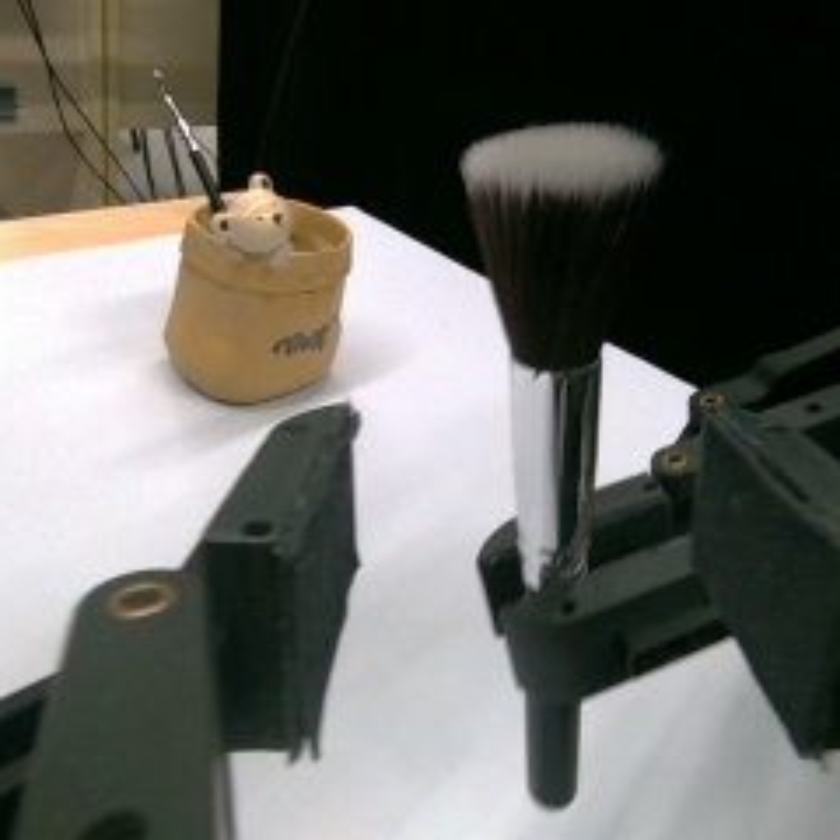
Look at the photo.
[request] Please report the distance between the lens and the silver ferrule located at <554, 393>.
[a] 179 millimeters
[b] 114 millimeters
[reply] b
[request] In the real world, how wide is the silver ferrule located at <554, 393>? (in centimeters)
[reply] 1.3 centimeters
